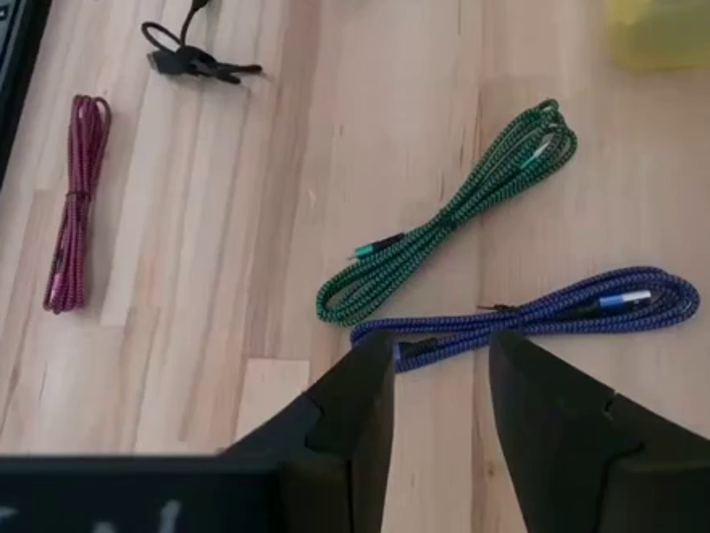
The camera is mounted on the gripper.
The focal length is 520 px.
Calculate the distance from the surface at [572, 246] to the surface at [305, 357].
Looks like 15.7 cm.
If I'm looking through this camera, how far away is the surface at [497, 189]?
26.9 cm or so.
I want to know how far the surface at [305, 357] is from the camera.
Maybe 30.1 cm.
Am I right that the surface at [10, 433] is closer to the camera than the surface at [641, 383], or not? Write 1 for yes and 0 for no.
0
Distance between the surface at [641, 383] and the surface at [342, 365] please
My estimate is 19.9 cm.
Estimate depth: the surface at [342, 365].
Estimated at 8.8 cm.
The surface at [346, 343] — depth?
29.3 cm.
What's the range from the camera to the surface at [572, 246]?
The depth is 25.8 cm.
